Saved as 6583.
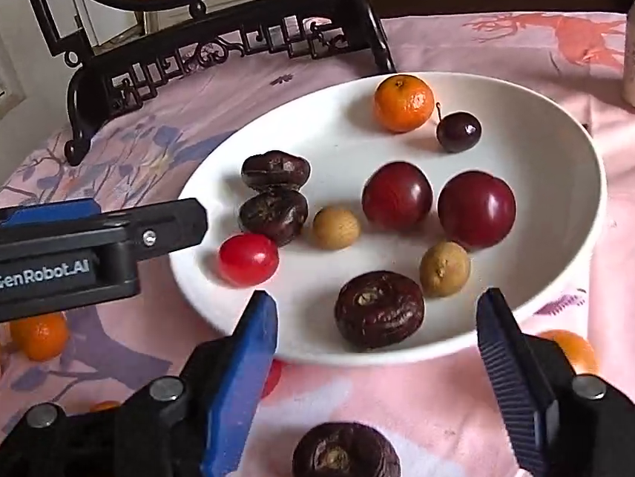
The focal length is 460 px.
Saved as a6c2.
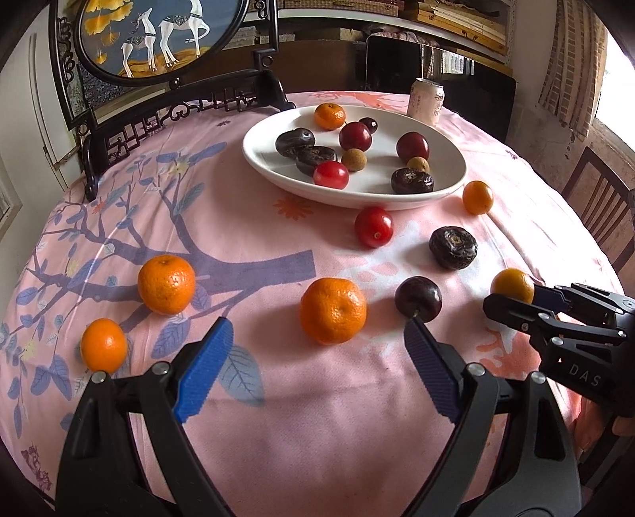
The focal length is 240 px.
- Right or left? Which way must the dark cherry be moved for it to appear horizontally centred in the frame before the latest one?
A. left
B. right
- A
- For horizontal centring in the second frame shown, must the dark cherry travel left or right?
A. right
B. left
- B
